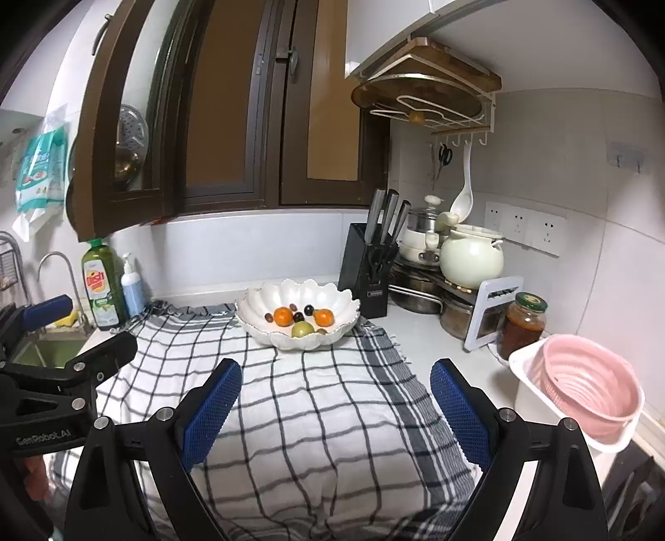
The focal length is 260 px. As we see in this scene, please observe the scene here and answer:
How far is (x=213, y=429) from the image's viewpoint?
7.9 cm

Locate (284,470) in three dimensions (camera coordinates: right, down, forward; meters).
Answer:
(-0.065, 0.231, 0.257)

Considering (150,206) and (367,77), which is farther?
(367,77)

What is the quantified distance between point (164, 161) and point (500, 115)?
90.3cm

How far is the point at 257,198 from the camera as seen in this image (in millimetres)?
756

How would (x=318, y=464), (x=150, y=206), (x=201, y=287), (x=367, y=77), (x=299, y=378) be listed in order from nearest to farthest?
1. (x=318, y=464)
2. (x=299, y=378)
3. (x=150, y=206)
4. (x=367, y=77)
5. (x=201, y=287)

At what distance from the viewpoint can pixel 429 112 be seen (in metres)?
0.470

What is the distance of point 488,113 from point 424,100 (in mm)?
177

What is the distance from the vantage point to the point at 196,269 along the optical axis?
63.6 cm

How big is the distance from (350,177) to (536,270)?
61.8 cm

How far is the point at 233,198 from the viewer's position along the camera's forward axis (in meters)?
0.731

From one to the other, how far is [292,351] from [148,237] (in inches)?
19.68

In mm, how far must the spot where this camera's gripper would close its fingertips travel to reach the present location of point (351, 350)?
405

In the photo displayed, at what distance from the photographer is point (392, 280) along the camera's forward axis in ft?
2.370

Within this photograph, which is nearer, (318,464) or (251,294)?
(318,464)

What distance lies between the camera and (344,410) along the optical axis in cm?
36.5

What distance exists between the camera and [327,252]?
0.756 metres

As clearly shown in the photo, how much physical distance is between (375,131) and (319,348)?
68.8 centimetres

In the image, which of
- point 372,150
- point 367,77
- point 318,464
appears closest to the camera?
point 318,464

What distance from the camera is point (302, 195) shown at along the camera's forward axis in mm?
730

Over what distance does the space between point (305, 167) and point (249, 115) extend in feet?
0.876

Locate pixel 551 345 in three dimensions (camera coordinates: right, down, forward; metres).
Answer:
(0.384, 0.105, 0.329)

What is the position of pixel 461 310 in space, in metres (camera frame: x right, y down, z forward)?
(0.286, 0.055, 0.539)

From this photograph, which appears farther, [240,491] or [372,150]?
[372,150]

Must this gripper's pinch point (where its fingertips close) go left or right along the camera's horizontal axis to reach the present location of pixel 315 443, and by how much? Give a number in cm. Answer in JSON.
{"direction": "left", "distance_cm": 3.0}

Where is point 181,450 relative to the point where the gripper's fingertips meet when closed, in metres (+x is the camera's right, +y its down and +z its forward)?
(-0.050, 0.016, -0.071)

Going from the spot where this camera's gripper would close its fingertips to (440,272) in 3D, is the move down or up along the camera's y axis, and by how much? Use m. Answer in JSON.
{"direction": "up", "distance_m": 0.073}
